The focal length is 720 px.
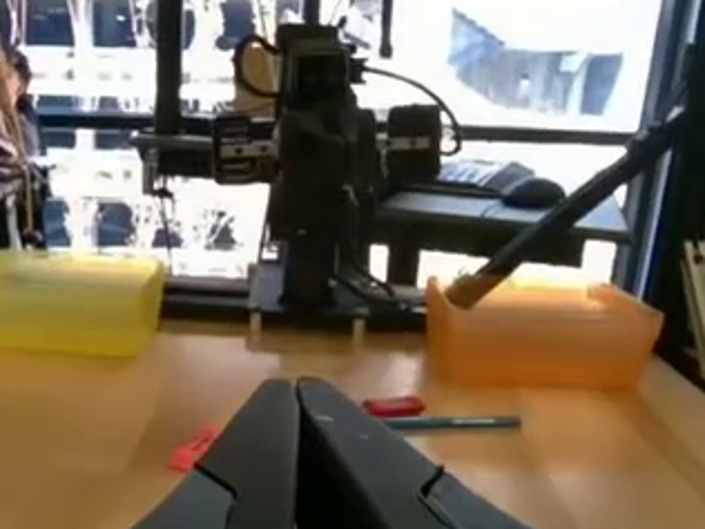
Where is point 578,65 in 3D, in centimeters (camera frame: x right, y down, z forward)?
(98.8, -88.5, 346.5)

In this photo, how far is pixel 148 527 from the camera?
6.0 cm

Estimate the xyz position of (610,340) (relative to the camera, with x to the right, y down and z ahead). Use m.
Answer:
(0.215, 0.066, 0.656)

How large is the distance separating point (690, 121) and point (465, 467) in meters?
0.422

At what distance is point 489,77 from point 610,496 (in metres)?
3.168

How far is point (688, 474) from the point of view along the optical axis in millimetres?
538

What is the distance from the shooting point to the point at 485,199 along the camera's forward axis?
1198mm

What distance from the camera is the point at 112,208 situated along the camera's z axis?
322.4 centimetres

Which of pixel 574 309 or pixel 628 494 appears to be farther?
pixel 574 309

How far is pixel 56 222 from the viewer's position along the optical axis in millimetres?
3207

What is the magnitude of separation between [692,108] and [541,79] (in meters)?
2.880

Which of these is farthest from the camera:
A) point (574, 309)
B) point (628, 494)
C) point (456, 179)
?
point (456, 179)

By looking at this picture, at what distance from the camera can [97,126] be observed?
10.619ft

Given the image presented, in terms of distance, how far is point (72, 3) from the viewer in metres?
3.183

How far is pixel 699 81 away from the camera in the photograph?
0.725 meters

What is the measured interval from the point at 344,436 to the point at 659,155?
732 mm

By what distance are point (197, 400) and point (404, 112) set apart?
0.945ft

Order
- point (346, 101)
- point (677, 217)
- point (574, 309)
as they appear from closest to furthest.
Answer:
point (346, 101) → point (574, 309) → point (677, 217)

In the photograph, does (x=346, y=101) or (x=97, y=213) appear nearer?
(x=346, y=101)

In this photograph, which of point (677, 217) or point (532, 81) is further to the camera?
point (532, 81)

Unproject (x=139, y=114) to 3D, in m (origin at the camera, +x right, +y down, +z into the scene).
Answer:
(-1.010, -0.708, 3.325)

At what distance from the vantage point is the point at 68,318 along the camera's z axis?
62.4cm

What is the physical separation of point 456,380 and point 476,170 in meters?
0.754
